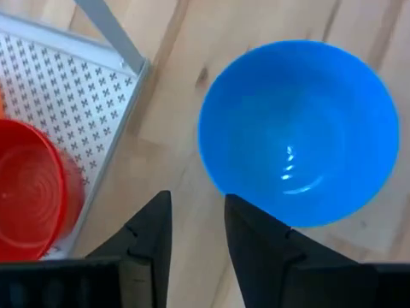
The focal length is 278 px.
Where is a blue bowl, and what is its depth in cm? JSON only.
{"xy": [299, 132], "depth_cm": 21.4}
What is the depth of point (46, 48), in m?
0.27
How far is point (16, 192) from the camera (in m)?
0.25
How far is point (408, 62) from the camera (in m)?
0.20
